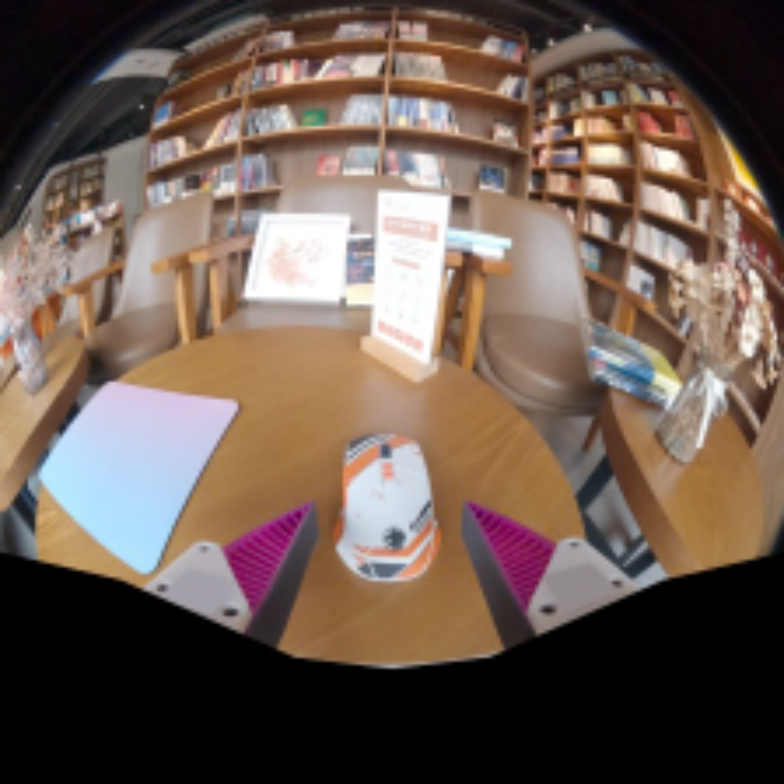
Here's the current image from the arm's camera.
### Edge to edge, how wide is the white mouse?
2.2 inches

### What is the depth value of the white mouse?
7.2 inches

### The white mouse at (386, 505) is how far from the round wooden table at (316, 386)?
7.6 inches

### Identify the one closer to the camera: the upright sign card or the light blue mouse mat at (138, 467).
the light blue mouse mat

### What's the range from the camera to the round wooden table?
13.3 inches

